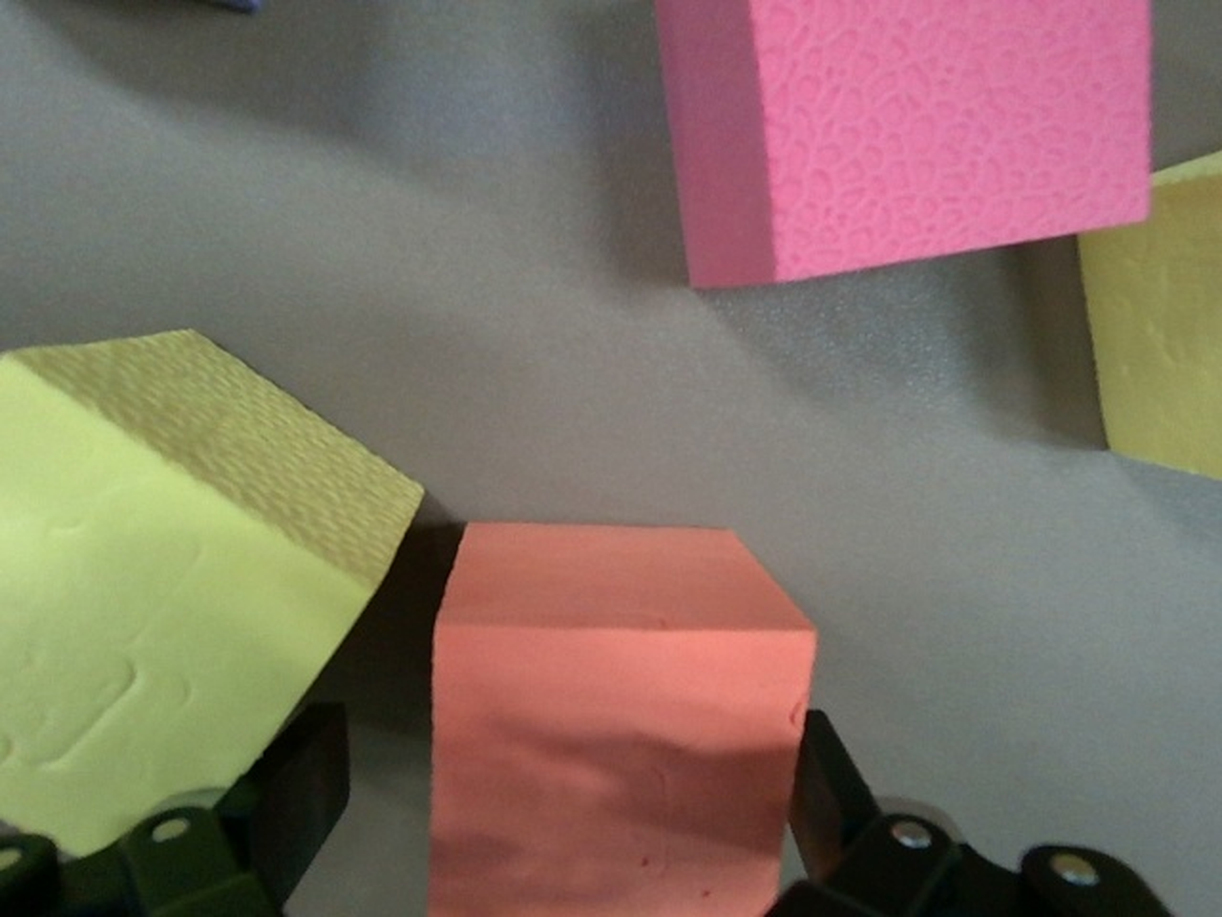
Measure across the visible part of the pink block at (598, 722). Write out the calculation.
Real span ≈ 6.1 cm
Endpoints: (435, 719), (801, 726)
Span in pixels = √((801 − 435)² + (726 − 719)²) = 366 px
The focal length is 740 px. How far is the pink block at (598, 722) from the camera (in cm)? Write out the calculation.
Depth = focal length × real span ÷ span in pixels = 740 × 6.1 ÷ 366 = 12.3 cm
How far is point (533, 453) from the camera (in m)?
0.167
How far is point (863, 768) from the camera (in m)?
0.193
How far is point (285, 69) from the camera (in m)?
0.147
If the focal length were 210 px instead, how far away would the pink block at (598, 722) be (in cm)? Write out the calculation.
Depth = focal length × real span ÷ span in pixels = 210 × 6.1 ÷ 366 = 3.5 cm
